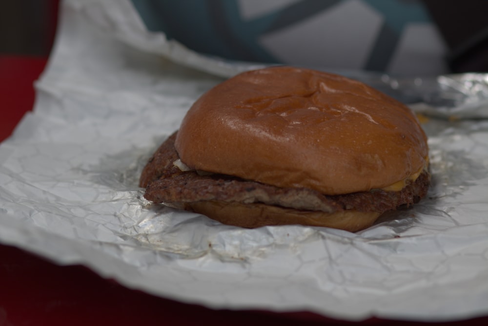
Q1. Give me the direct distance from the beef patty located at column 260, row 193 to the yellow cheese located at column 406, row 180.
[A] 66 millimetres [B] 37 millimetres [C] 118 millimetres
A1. A

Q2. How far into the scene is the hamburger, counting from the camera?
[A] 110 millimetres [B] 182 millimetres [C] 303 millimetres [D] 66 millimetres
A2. C

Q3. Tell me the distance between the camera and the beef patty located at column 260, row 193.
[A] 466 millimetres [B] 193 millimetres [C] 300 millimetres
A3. C

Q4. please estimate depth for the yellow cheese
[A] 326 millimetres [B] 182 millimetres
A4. A

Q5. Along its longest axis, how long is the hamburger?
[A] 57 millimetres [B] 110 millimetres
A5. B

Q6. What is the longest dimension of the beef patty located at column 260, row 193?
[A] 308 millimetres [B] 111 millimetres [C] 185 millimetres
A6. B

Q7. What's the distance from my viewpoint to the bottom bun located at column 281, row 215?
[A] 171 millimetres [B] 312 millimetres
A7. B

